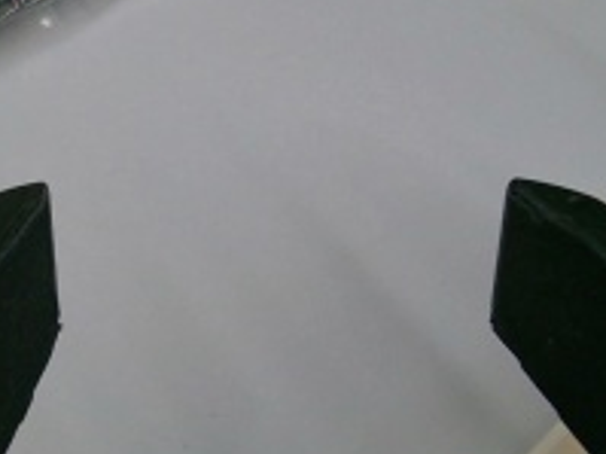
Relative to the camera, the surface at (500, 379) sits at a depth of 24 cm.
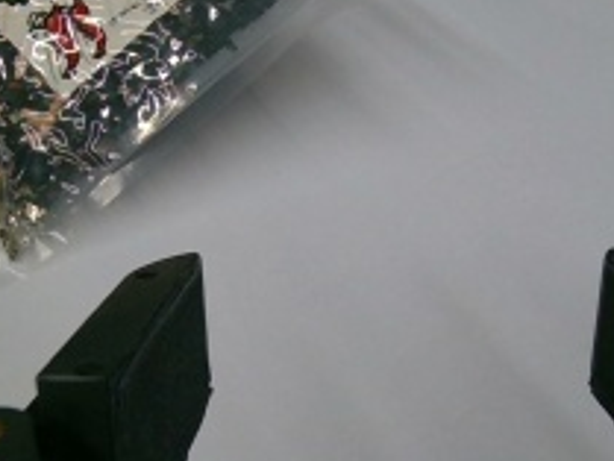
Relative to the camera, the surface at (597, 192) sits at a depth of 29 cm.
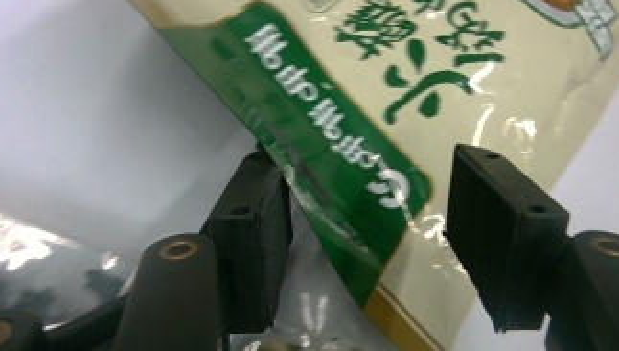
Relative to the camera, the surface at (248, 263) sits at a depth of 8 cm.
